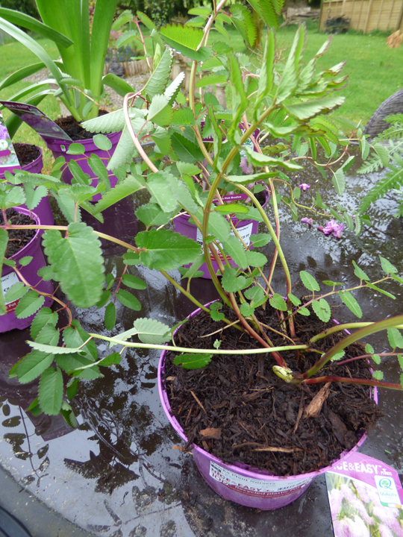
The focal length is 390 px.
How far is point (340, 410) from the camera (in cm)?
29.7
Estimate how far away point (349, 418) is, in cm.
29.1
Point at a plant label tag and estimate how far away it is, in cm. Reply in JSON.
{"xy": [256, 482], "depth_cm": 27.8}
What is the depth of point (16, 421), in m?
0.385
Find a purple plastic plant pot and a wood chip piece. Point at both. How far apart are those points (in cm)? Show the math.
Purple plastic plant pot: at (245, 475), depth ≈ 27.2 cm
Wood chip piece: at (317, 403), depth ≈ 29.2 cm
Gap across the image ≈ 7.1 cm
Depth gap = 29.2 - 27.2 = 2.0 cm
Total distance = √(gap across the image² + depth gap²) = √(7.1² + 2.0²) = 7.4 cm
